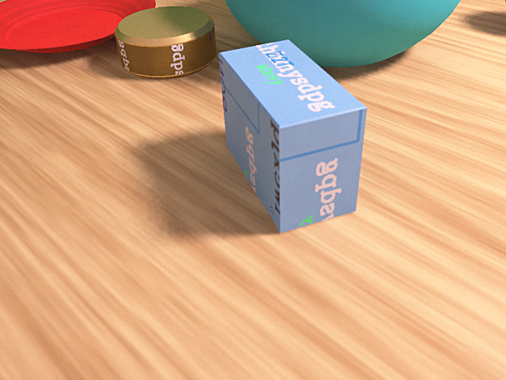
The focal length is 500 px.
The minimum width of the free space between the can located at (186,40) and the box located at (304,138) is 11.2 cm.
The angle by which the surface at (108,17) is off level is 0°.
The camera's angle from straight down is 52°.
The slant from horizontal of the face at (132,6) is 27°.
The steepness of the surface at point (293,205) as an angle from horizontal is 90°.
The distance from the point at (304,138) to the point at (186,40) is 20.7 cm.
